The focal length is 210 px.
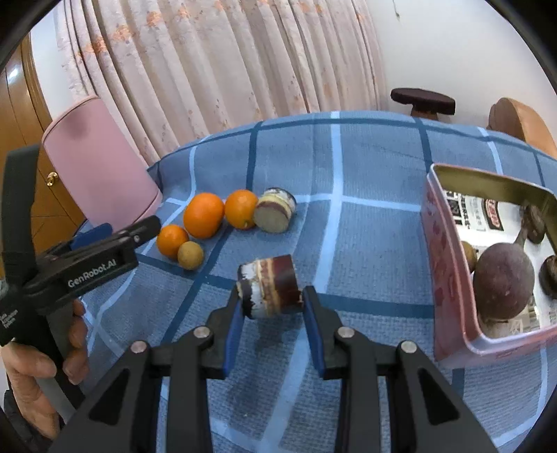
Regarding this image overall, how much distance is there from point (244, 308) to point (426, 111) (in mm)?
2025

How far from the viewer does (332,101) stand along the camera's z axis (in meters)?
1.290

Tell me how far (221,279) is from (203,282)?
0.018m

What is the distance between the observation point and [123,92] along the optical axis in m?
0.543

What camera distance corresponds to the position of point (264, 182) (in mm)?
238

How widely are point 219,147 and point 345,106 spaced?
161.8 cm

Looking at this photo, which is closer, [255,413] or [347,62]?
[255,413]

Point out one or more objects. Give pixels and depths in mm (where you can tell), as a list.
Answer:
- small yellow-green fruit [190,255]: 181 mm
- smaller orange [172,241]: 195 mm
- tall pink container [101,164]: 212 mm
- pink tin box [449,279]: 89 mm
- large dark purple round fruit [503,282]
- blue checked tablecloth [366,216]: 174 mm

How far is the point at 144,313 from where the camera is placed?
165 millimetres

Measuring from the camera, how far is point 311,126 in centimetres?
22.4

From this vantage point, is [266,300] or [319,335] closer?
[319,335]

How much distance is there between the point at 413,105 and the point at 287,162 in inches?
73.68

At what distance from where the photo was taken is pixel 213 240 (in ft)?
0.693

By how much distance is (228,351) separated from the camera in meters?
0.070

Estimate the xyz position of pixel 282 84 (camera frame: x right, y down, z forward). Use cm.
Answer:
(6.0, -88.4, 99.3)

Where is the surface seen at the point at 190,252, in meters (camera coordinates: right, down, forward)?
(-0.073, 0.013, 0.182)

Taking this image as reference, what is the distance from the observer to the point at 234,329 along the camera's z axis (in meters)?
0.082

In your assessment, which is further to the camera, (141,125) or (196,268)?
(141,125)
